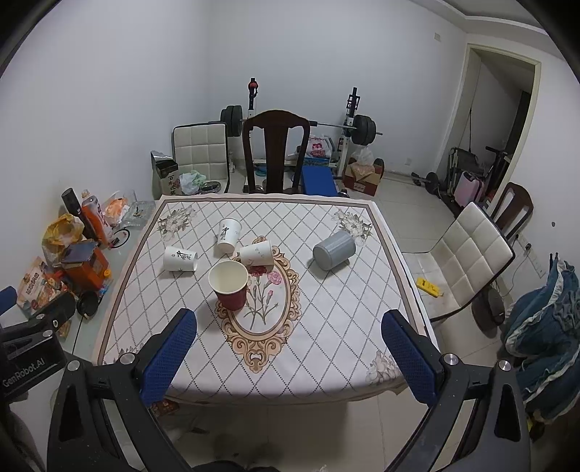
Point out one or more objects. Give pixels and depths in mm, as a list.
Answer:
- red cup (230,285): 460 mm
- grey cup (333,249): 581 mm
- white cup (256,254): 577 mm
- weight rack (353,123): 1909 mm
- cream padded chair (468,257): 845 mm

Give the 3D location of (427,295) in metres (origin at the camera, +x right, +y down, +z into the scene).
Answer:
(0.674, 0.237, 0.916)

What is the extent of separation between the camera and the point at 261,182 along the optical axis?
7.398 ft

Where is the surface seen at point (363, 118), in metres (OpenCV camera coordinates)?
(0.718, -1.232, 1.808)

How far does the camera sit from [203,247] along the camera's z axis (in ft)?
2.13

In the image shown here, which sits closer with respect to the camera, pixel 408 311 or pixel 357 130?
pixel 408 311

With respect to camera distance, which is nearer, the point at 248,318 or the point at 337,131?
the point at 248,318

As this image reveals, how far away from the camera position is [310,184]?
1.83 meters

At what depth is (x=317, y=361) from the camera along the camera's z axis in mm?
444

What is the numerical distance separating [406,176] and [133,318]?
10.465 feet

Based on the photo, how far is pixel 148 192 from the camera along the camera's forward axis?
109.4cm

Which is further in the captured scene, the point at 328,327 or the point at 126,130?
the point at 126,130

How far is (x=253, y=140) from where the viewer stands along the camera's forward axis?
2227 mm

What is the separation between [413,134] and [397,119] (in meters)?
0.32

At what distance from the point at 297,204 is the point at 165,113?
44.32 inches

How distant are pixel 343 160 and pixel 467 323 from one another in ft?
6.44

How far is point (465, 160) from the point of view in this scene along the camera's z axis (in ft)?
7.09

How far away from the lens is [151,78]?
0.81 metres
